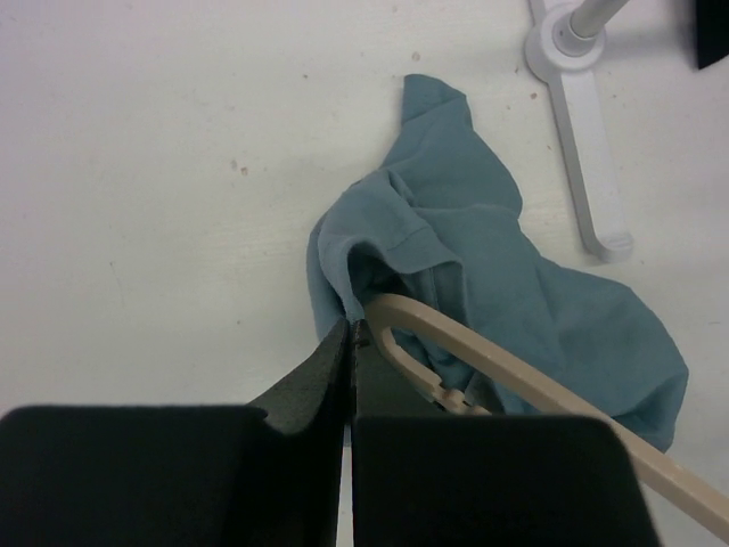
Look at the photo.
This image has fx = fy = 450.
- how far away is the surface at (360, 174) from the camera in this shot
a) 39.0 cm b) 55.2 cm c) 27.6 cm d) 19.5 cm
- a)
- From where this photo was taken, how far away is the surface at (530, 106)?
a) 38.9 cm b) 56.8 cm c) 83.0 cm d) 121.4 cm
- a)
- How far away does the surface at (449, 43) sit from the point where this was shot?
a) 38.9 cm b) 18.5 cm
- a)
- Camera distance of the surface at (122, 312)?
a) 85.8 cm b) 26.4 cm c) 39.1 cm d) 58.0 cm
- c)
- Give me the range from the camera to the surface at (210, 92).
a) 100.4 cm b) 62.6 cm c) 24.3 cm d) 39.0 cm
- d)
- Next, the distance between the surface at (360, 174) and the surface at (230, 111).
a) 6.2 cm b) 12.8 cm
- b)
